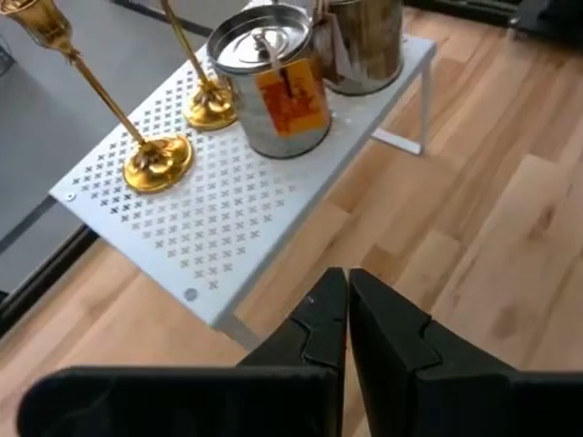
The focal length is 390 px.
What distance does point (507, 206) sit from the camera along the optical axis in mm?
424

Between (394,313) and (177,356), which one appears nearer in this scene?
(394,313)

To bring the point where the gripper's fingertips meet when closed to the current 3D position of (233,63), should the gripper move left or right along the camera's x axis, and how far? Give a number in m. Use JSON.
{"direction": "left", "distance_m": 0.053}

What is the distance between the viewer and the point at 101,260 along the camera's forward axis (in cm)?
51.8

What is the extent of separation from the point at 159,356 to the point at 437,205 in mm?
353

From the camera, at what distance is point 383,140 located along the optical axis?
20.11 inches

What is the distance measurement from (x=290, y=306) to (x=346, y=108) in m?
0.214

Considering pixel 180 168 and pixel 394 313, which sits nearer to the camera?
pixel 394 313

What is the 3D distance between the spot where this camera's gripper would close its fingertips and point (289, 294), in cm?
33.0

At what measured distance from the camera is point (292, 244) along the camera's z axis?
464 millimetres

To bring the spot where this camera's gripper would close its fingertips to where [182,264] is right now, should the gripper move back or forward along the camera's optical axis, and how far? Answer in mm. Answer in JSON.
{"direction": "forward", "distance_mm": 190}

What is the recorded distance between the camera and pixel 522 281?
38.0 cm

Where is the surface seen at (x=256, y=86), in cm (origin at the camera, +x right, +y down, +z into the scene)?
(-2.3, -8.6, 26.0)

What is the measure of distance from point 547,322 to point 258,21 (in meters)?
0.364

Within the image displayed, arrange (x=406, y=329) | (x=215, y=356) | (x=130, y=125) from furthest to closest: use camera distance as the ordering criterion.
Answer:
(x=215, y=356)
(x=130, y=125)
(x=406, y=329)

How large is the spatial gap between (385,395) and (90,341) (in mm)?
477

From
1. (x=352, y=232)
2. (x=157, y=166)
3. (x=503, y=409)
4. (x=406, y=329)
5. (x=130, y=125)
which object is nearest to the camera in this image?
(x=503, y=409)

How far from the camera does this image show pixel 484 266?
397 mm

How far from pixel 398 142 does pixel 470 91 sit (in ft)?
0.417

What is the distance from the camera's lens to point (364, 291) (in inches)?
3.43

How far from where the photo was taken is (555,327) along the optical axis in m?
0.353

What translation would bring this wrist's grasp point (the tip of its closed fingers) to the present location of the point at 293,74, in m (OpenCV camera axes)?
(-0.013, -0.111, 0.141)

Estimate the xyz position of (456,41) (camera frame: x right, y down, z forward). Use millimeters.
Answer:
(245, -263, 575)

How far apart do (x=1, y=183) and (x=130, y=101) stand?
0.762m

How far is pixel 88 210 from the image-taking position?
1.149 feet

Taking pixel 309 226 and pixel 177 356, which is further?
pixel 309 226

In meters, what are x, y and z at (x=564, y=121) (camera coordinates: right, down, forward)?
(0.331, -0.117, 0.462)
